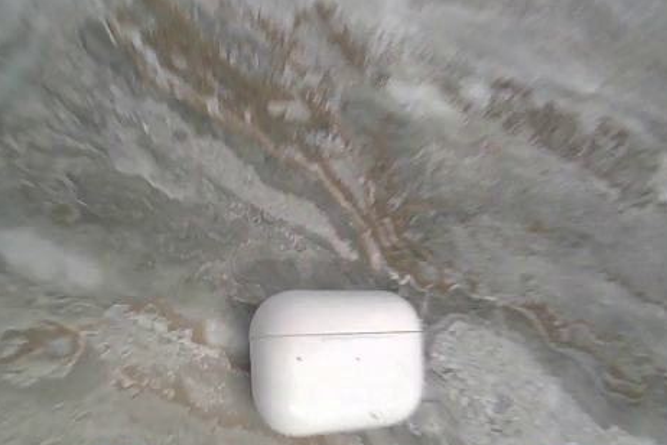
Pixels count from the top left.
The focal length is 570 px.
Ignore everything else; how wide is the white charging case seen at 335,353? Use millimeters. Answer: 58 millimeters
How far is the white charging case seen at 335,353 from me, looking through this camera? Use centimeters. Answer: 17.4 centimeters
